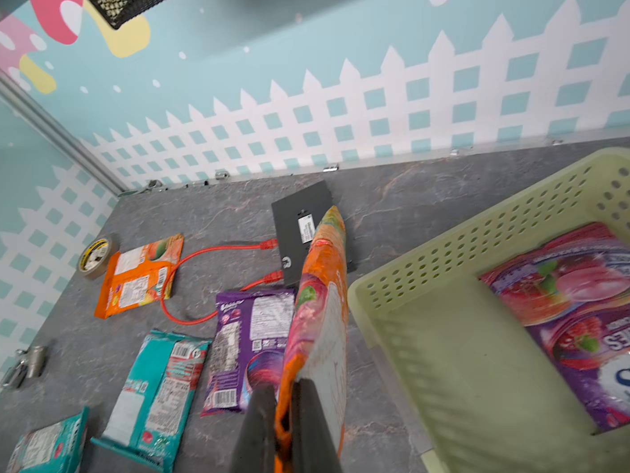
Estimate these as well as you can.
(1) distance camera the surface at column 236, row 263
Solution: Approx. 19.9 inches
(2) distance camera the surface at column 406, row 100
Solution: Approx. 18.7 inches
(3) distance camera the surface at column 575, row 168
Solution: Approx. 12.7 inches
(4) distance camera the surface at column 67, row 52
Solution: Approx. 19.7 inches
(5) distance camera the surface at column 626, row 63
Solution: Approx. 15.8 inches
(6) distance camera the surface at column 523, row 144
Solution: Approx. 19.1 inches
